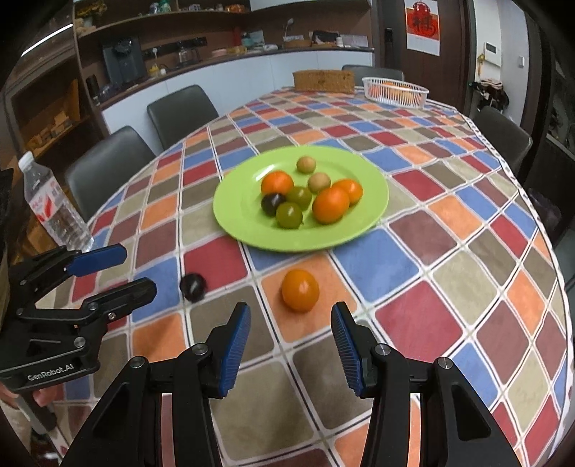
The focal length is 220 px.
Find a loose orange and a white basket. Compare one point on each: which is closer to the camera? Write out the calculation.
Loose orange: at (300, 290), depth ~ 16.6 cm
White basket: at (394, 92), depth ~ 56.0 cm
Depths: 16.6 < 56.0
Closer: loose orange
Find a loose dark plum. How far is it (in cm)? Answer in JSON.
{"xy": [193, 286], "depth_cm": 18.4}
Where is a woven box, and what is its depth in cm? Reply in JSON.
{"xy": [323, 81], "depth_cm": 70.8}
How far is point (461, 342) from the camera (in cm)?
13.6
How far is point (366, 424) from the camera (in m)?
0.113
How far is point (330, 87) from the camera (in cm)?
71.8
